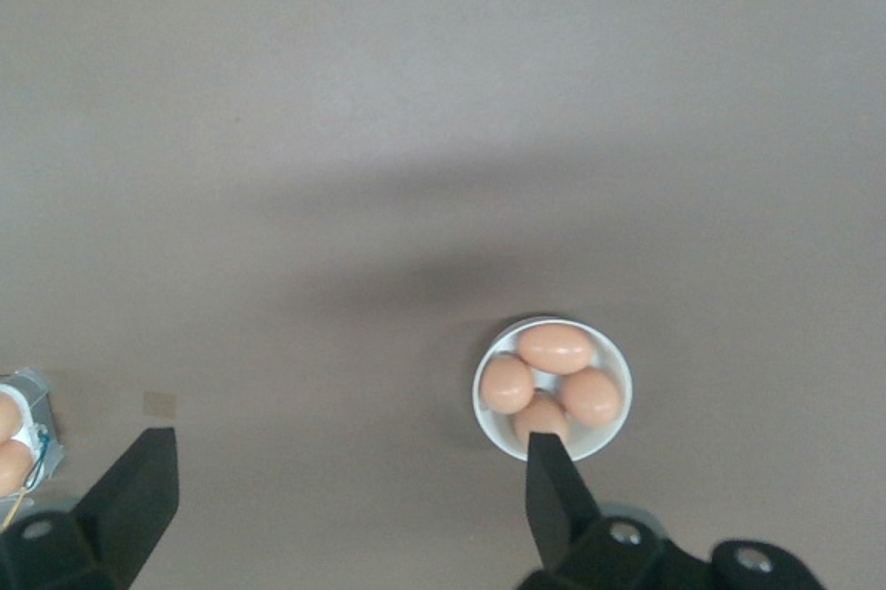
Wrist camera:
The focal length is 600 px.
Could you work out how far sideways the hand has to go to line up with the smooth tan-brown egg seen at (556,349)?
right by 134mm
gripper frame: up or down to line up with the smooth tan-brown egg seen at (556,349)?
down
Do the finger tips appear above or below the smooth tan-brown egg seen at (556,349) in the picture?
below
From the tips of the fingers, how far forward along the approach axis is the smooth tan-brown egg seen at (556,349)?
282mm
